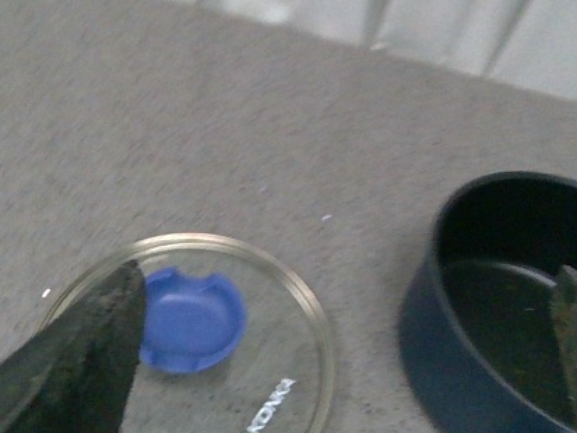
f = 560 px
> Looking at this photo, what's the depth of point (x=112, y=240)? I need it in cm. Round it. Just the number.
37
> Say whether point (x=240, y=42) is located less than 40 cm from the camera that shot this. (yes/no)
no
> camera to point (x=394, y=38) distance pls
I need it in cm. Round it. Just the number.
56
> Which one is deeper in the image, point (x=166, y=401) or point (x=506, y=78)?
point (x=506, y=78)
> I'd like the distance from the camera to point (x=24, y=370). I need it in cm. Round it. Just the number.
7
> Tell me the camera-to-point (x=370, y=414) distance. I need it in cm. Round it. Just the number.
31
